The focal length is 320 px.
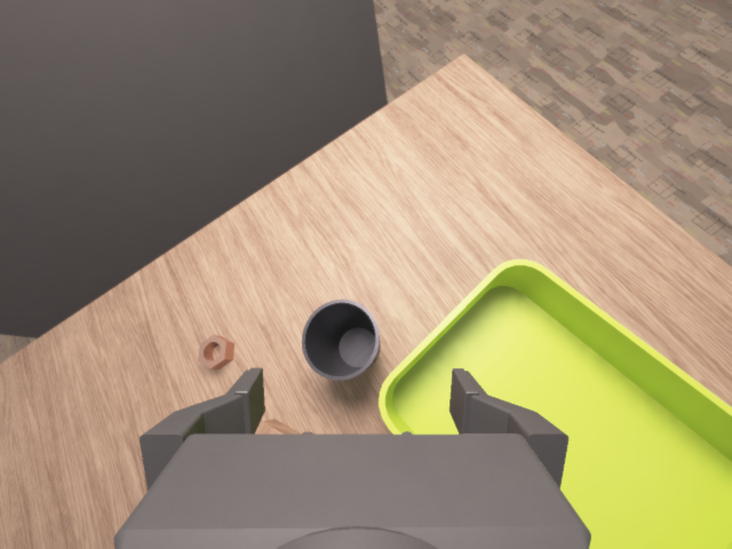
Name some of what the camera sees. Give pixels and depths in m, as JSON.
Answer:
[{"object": "cup", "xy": [341, 340], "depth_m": 0.342}, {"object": "bin", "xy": [593, 391], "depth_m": 0.288}, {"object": "nut", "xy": [209, 350], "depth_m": 0.363}]

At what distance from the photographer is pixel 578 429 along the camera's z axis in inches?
11.05

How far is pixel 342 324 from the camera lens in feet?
1.060

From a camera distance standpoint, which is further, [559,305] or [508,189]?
[508,189]

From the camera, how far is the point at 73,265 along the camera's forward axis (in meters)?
0.663

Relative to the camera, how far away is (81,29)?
1.329 ft

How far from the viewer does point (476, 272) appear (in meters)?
0.343

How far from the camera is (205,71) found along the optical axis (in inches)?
20.39

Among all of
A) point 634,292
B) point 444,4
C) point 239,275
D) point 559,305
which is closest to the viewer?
point 559,305

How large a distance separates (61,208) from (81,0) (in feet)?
1.106

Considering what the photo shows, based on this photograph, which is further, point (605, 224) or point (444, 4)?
point (444, 4)

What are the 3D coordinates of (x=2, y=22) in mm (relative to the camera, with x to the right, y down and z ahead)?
(-417, -289, 367)

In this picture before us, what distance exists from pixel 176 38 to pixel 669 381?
695 millimetres

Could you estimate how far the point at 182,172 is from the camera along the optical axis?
24.91 inches

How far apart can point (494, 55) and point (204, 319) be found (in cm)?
180.8

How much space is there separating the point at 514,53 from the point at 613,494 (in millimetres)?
1847

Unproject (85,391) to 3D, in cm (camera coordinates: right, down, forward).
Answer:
(-33.6, 14.0, 38.2)

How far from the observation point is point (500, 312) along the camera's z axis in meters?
0.323
